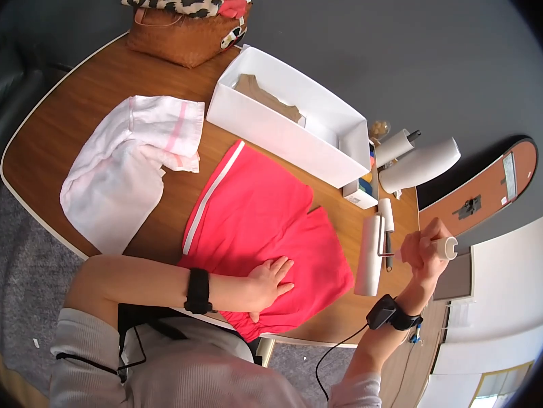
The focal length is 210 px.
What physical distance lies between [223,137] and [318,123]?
0.30m

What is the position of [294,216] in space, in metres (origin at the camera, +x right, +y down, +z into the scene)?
(0.047, 0.025, 0.429)

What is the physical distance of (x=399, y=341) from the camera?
0.25 metres

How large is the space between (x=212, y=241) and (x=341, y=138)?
19.08 inches

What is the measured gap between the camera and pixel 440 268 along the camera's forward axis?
172 millimetres

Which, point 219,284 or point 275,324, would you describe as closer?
point 219,284

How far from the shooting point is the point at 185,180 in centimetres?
35.1

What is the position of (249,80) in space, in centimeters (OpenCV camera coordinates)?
(-5.5, -32.4, 47.6)

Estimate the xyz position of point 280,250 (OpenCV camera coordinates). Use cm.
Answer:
(1.8, 8.8, 39.2)

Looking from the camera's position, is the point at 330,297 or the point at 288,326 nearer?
the point at 288,326

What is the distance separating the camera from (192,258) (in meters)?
0.31

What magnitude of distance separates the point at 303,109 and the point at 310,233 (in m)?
0.35

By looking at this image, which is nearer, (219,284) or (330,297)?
(219,284)

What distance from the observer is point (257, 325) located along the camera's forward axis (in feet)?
1.05

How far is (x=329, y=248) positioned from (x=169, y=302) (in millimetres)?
347

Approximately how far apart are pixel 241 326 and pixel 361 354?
9.09 inches

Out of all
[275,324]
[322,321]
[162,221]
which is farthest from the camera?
[322,321]

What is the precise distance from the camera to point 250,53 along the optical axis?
0.42 meters

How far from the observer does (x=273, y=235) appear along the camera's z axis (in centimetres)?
39.0

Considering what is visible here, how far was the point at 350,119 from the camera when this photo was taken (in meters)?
0.54

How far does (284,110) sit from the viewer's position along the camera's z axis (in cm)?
50.7

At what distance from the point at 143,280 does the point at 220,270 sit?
0.14 meters

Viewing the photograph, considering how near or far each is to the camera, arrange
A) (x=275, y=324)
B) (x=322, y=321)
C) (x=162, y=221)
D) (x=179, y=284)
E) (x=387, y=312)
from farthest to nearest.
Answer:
(x=322, y=321) > (x=275, y=324) > (x=162, y=221) > (x=387, y=312) > (x=179, y=284)
